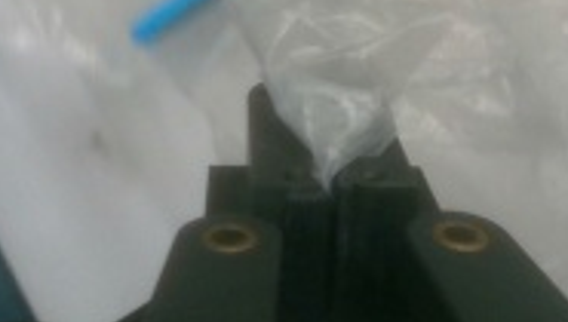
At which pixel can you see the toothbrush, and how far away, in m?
[173, 4], 0.251 m

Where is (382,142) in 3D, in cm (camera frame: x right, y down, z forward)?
(1.4, -0.3, 9.5)

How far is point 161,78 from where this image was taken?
24.7 centimetres

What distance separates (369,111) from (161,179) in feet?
0.490

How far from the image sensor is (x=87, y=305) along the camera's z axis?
0.224 metres

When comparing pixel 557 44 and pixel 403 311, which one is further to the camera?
pixel 557 44

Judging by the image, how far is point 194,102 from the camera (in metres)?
0.243

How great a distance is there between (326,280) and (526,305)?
2.8 cm

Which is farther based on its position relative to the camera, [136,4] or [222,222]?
[136,4]

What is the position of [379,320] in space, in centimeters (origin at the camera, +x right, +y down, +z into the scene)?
(1.1, 1.9, 8.3)

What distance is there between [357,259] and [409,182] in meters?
0.011

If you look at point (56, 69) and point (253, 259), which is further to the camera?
point (56, 69)

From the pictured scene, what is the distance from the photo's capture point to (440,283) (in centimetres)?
6.7

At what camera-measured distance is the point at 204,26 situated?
253 mm

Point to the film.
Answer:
(336, 62)

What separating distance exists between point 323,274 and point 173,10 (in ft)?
0.616

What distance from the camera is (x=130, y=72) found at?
0.813 feet

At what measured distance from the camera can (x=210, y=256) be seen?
0.070 m

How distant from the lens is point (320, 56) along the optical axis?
11.1cm
